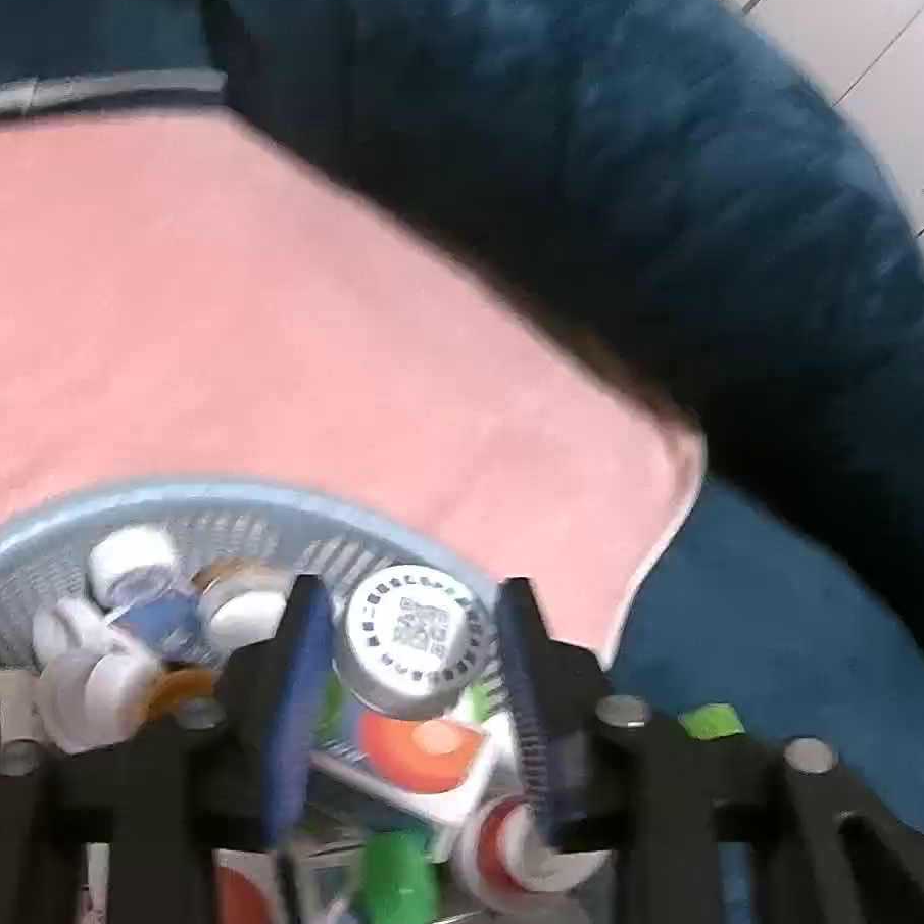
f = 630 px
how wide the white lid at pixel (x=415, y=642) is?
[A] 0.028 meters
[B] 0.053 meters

A

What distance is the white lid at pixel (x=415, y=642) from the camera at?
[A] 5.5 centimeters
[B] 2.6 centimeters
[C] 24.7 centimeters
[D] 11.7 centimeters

D

